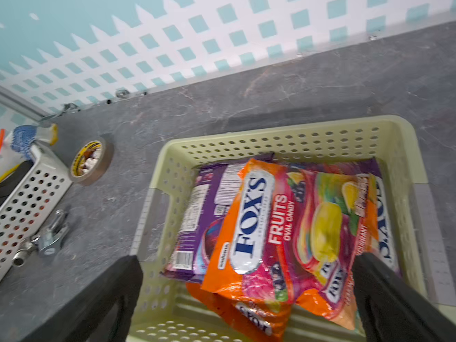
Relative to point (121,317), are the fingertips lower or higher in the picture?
higher

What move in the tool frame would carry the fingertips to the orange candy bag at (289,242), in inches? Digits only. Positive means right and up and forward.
1.5, -3.2, 3.4

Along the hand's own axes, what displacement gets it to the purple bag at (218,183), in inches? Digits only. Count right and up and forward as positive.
-1.6, -3.7, 7.4

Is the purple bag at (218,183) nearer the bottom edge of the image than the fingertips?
no

